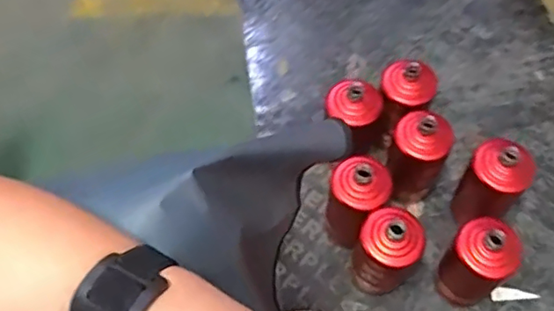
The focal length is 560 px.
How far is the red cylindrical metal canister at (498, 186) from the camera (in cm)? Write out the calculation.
Edge pixels: (502, 138), (460, 225)
Physical size ≈ 14.2 cm
Size in the image = √((502 - 460)² + (225 - 138)²) = 97 px
Distance = focal length · physical size / size in the image = 560 · 14.2 / 97 = 82.0 cm
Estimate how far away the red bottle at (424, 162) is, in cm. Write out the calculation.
Edge pixels: (436, 113), (394, 199)
Physical size ≈ 14.5 cm
Size in the image = √((436 - 394)² + (199 - 113)²) = 96 px
Distance = focal length · physical size / size in the image = 560 · 14.5 / 96 = 84.6 cm
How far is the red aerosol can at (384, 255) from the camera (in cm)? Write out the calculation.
Edge pixels: (388, 206), (388, 292)
Physical size ≈ 12.1 cm
Size in the image = 292 - 206 = 86 px
Distance = focal length · physical size / size in the image = 560 · 12.1 / 86 = 78.8 cm
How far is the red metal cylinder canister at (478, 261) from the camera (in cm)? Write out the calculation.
Edge pixels: (508, 225), (446, 299)
Physical size ≈ 13.2 cm
Size in the image = √((508 - 446)² + (299 - 225)²) = 97 px
Distance = focal length · physical size / size in the image = 560 · 13.2 / 97 = 76.2 cm
